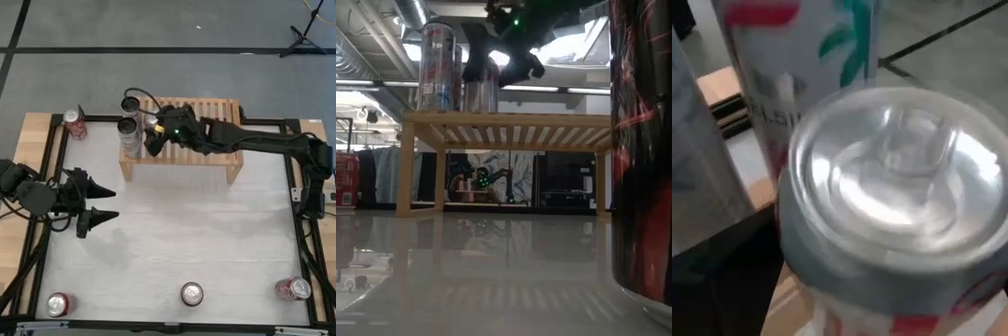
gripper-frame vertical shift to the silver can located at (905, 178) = up by 3.0 cm
